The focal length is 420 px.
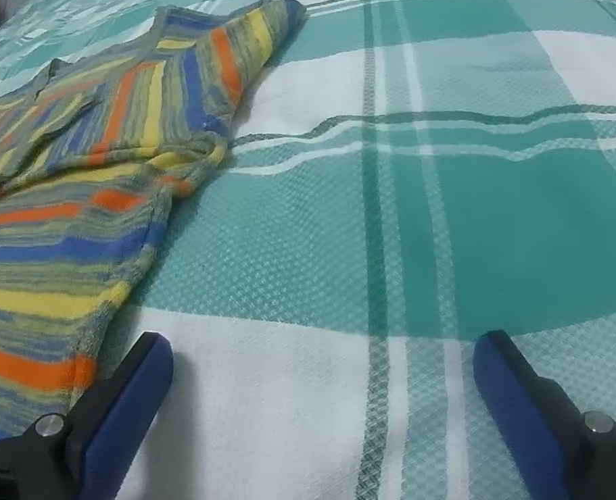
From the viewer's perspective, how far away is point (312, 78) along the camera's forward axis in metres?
0.21

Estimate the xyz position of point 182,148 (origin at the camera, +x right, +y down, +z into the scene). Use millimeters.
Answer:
(-56, -45, 176)

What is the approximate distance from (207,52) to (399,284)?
0.663 feet

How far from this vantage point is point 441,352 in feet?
0.34

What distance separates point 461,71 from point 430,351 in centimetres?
14.6

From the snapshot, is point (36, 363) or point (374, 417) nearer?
point (374, 417)

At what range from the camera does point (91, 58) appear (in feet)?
1.13

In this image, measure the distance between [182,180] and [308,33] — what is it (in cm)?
15.5

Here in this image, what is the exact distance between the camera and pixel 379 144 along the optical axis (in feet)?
0.53

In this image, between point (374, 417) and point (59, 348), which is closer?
point (374, 417)

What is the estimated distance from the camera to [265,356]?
11.5 cm

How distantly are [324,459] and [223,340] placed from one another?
0.05 meters

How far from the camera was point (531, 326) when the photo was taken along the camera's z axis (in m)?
0.10

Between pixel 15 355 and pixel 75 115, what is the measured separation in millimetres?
197

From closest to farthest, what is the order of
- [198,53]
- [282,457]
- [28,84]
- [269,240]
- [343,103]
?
[282,457]
[269,240]
[343,103]
[198,53]
[28,84]

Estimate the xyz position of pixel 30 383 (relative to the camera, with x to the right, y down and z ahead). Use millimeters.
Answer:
(-95, 47, 115)

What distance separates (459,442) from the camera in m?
0.09

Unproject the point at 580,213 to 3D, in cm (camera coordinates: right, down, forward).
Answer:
(9.1, -1.1, 11.8)

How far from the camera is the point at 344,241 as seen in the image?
0.14 metres

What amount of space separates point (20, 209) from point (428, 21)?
10.55 inches

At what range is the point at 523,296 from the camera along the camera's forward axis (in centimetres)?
10.7

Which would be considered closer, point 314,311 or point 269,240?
point 314,311

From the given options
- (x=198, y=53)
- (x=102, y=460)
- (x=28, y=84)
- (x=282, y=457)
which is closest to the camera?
(x=102, y=460)
